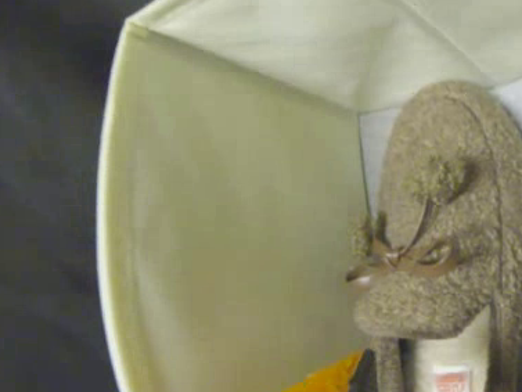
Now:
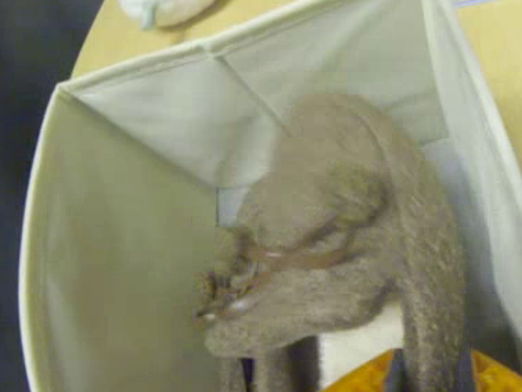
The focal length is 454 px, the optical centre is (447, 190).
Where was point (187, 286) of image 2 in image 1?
[330, 239]
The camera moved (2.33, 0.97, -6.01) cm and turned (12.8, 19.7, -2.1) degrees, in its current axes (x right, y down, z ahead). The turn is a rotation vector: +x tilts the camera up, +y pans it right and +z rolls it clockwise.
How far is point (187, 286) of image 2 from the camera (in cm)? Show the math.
Match in image 1: (330, 239)
Lens distortion: too large to triangulate
Depth by eye ≈ 22.6 cm
